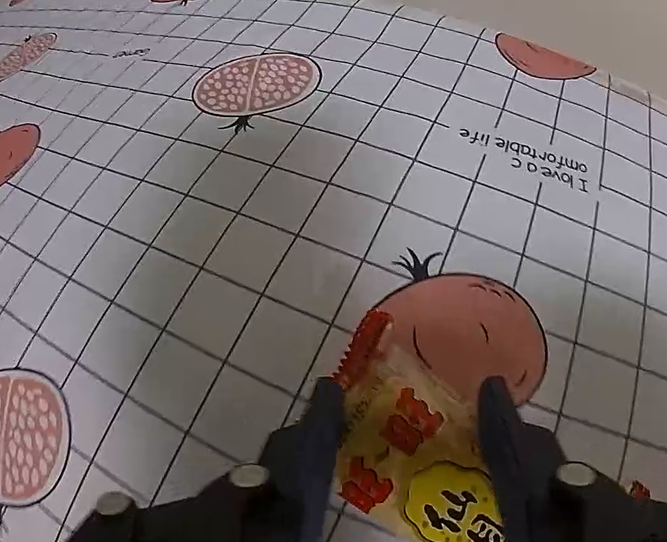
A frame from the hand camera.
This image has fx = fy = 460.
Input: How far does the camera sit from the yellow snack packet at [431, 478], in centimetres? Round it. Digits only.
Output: 10
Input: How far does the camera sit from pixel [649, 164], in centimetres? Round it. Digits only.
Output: 20
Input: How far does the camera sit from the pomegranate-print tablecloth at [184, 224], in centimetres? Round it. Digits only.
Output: 19
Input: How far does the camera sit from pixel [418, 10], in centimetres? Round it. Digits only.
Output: 27
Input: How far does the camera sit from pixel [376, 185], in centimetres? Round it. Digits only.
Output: 19
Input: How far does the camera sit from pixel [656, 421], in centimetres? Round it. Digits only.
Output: 13
